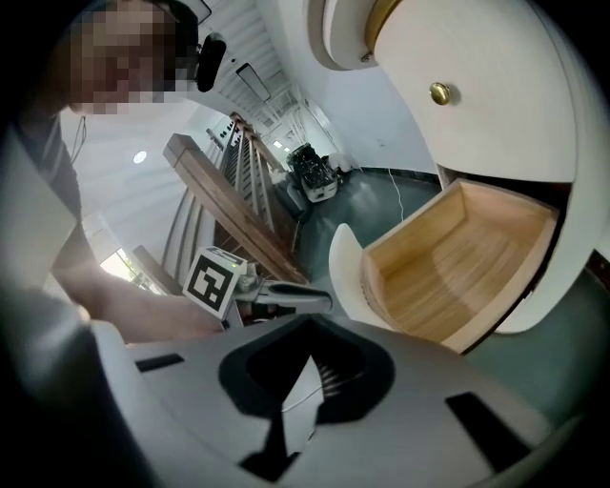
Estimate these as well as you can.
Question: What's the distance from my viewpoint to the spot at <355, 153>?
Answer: about 2.15 m

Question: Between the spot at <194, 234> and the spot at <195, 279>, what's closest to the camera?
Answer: the spot at <195, 279>

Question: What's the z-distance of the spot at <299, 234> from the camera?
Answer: about 1.89 m

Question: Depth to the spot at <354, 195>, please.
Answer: about 1.76 m

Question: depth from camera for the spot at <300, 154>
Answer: about 2.57 m

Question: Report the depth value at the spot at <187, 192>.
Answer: about 2.13 m

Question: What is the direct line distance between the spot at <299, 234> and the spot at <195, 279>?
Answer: about 1.75 m

